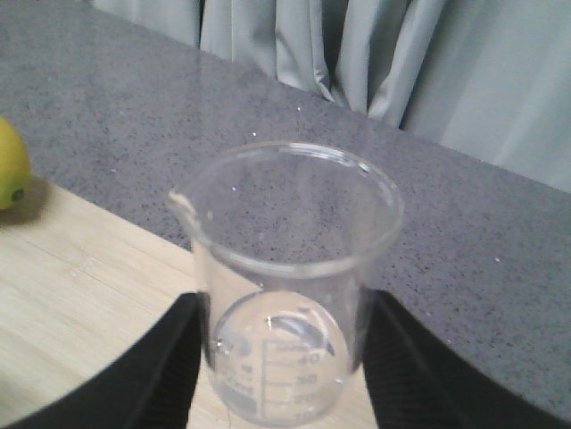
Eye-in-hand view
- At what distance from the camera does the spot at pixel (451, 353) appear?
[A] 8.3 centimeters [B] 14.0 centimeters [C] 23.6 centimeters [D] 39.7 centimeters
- [A] 8.3 centimeters
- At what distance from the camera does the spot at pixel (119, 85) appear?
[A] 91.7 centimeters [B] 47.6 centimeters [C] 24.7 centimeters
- [B] 47.6 centimeters
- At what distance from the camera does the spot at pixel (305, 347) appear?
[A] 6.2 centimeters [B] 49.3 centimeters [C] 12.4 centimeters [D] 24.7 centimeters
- [C] 12.4 centimeters
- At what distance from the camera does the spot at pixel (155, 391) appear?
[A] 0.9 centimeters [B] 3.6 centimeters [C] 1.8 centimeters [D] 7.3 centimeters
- [D] 7.3 centimeters
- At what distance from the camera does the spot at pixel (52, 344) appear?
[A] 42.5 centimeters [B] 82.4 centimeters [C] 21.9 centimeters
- [C] 21.9 centimeters
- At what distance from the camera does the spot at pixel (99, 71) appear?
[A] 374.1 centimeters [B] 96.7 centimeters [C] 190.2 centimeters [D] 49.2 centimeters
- [D] 49.2 centimeters
